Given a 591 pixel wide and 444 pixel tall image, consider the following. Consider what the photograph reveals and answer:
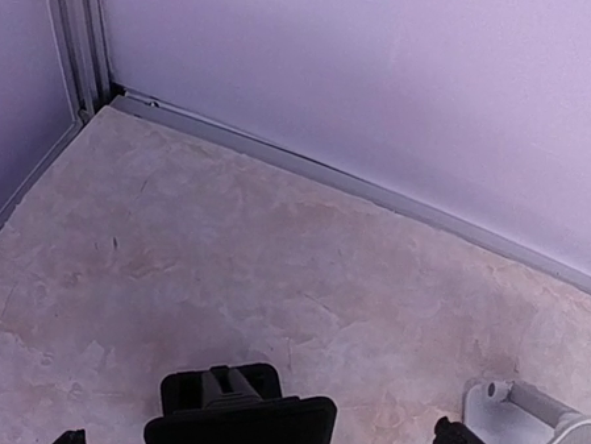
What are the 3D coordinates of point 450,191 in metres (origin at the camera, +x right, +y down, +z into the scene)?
(0.130, -0.025, 0.375)

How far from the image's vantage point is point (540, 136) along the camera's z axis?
302 millimetres

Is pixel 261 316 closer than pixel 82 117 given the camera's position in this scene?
Yes

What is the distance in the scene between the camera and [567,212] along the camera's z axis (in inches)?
13.45

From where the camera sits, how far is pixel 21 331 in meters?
0.258

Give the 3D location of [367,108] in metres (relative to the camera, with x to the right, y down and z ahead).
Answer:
(0.055, -0.085, 0.343)

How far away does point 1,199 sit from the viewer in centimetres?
34.0

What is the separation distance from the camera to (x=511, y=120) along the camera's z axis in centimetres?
30.3

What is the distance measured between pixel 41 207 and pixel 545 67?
14.49 inches

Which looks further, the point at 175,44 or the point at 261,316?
the point at 175,44

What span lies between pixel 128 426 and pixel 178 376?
43 mm

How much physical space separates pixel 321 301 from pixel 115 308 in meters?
0.137

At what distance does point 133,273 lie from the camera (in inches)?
11.69

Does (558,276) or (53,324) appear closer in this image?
(53,324)

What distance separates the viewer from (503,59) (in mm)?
271

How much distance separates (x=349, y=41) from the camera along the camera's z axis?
0.999 ft

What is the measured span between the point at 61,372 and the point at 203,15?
0.893ft

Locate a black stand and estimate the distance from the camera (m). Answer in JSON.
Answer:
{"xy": [236, 436], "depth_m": 0.149}
